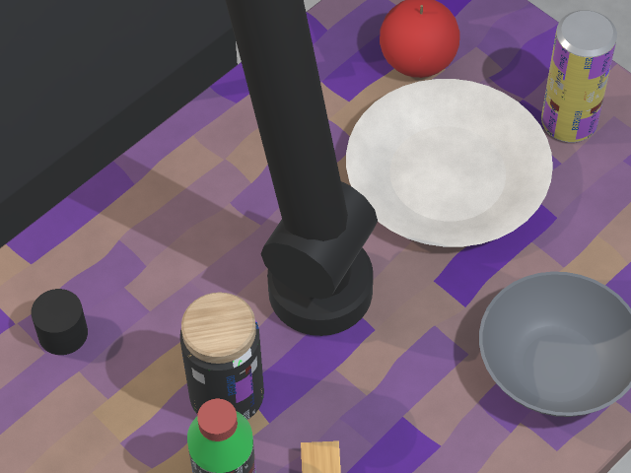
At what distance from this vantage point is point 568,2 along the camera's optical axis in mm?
2654

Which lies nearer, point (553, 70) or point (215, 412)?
point (215, 412)

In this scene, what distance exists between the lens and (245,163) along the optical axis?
5.011 feet

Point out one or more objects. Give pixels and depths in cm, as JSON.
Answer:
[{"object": "jar", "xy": [222, 353], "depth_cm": 127.7}, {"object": "bottle", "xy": [221, 439], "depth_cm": 125.8}]

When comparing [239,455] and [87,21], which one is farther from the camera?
[87,21]

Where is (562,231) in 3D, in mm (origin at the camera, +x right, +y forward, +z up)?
(223, 1483, 5)

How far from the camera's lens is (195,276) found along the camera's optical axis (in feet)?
4.793

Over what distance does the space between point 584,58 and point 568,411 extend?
12.12 inches

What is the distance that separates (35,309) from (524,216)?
437 millimetres

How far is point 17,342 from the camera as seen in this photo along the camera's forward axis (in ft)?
4.680

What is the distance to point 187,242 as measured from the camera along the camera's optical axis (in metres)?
1.480

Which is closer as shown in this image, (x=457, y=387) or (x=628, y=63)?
(x=457, y=387)

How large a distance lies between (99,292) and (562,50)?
1.508 ft

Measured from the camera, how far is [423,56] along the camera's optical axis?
1530mm

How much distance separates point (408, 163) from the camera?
1.520 metres

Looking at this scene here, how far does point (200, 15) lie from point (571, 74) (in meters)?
0.770

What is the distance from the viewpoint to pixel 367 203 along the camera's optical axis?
4.480 feet

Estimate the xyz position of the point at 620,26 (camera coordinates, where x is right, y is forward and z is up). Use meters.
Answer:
(0.488, 2.626, 0.337)
